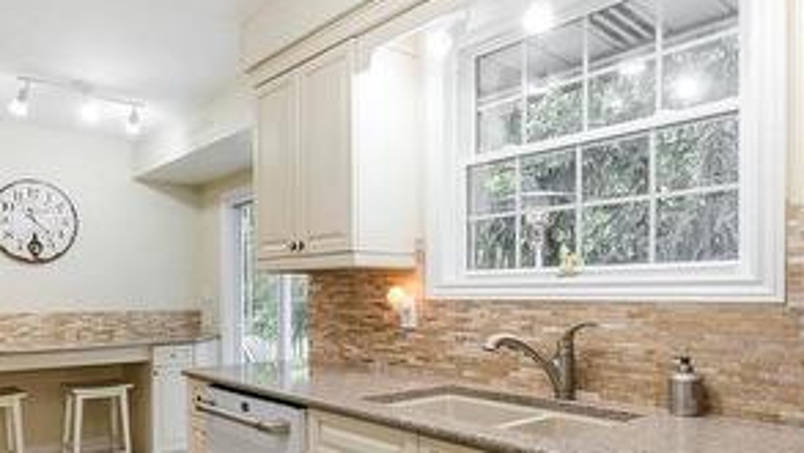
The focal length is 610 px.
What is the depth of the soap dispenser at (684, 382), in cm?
160.2
